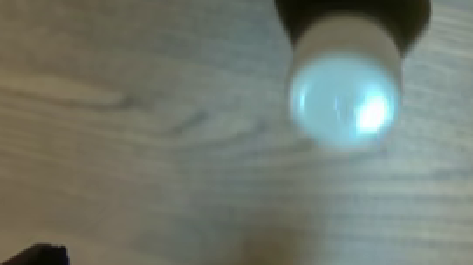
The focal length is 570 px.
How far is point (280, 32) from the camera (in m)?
0.26
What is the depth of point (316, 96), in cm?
14.2
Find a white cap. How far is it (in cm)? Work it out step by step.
Pixel: (346, 72)
Opposite edges: (344, 14), (344, 147)
Apparent size = 147 − 14 = 133 px
Real size ≈ 3.5 cm
Distance = focal length × real size / apparent size = 570 × 3.5 / 133 = 15.0 cm
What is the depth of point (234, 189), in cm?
31.6
